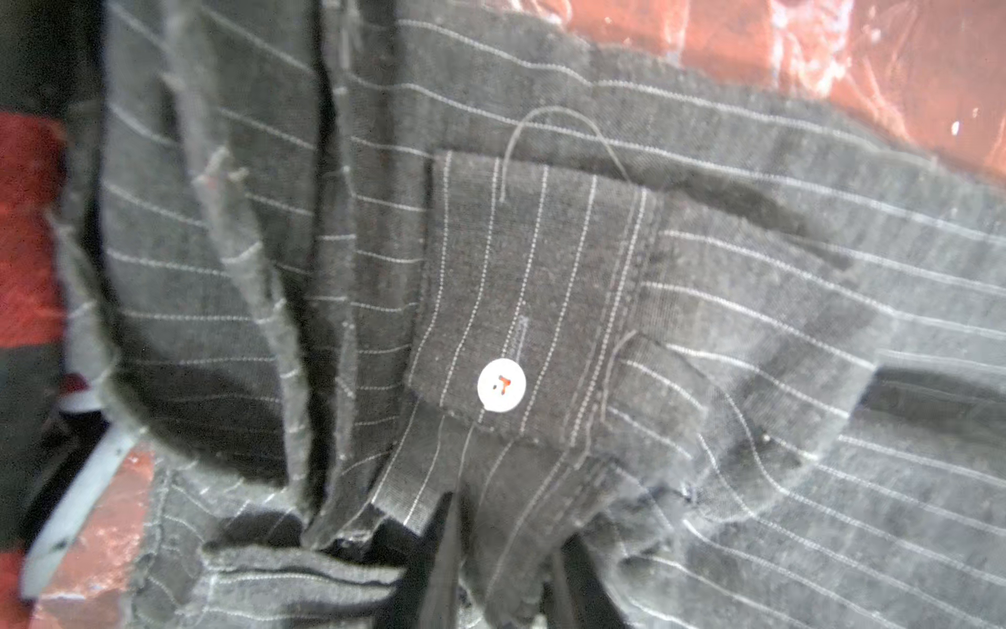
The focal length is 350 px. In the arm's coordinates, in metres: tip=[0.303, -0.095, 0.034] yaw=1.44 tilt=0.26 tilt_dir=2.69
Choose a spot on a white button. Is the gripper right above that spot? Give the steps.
White button: pixel (501, 378)
Where the gripper would land: (497, 518)
Error right in the image ≈ 0.001 m
Error up in the image ≈ 0.037 m
Image right, in the arm's axes = (cos(yaw), sin(yaw)) = (cos(1.44), sin(1.44)) = (0.130, 0.991)
Image up, in the arm's axes = (-sin(yaw), cos(yaw)) = (-0.991, 0.130)
Move = error right × image right + error up × image up = 0.001 × (0.130, 0.991) + 0.037 × (-0.991, 0.130) = (-0.037, 0.006) m
Goal = tip + move = (0.303, -0.095) + (-0.037, 0.006) = (0.266, -0.089) m
Length of the move = √((-0.037)² + 0.006²) = 0.037 m
Lined up (within 0.02 m)? 0.037 ≥ 0.02, so no
